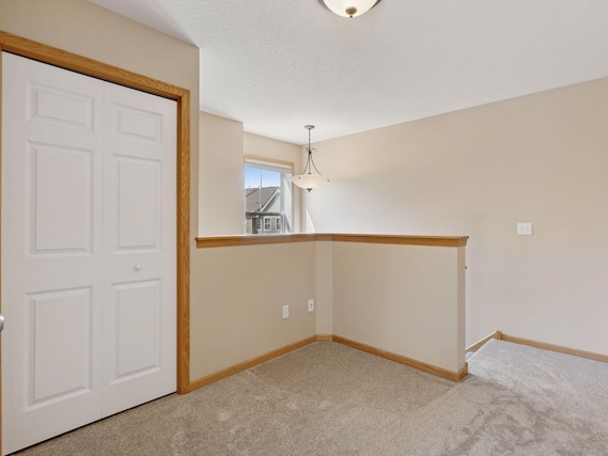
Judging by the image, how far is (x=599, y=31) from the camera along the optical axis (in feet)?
6.87

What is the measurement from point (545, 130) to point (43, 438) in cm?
435

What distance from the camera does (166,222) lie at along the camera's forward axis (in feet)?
7.41

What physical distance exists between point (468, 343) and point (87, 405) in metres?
3.47

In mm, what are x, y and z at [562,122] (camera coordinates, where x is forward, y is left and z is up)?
(2962, -2350, 961)

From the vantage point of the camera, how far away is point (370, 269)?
2.96m

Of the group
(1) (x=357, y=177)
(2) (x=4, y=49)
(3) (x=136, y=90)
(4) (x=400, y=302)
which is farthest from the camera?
(1) (x=357, y=177)

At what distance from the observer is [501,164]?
3.34 meters

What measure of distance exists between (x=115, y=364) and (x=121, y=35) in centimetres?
198

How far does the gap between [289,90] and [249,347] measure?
2343 mm

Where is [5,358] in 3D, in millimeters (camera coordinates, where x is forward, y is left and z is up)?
(1693, 1473, -645)

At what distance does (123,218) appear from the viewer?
6.83 ft

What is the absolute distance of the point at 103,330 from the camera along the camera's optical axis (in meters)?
2.00

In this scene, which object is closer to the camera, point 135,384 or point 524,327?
point 135,384

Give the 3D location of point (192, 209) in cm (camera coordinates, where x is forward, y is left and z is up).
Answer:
(236, 78, 13)

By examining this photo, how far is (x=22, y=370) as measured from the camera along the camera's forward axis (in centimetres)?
175

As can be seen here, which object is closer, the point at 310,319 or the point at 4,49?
the point at 4,49

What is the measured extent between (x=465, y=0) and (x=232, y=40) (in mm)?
1465

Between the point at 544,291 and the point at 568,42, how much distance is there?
209 cm

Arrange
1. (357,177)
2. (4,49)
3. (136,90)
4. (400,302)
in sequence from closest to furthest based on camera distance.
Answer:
1. (4,49)
2. (136,90)
3. (400,302)
4. (357,177)

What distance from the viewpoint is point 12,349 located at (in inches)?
67.5

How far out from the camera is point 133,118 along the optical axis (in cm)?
211

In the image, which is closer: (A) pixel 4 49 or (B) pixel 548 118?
(A) pixel 4 49
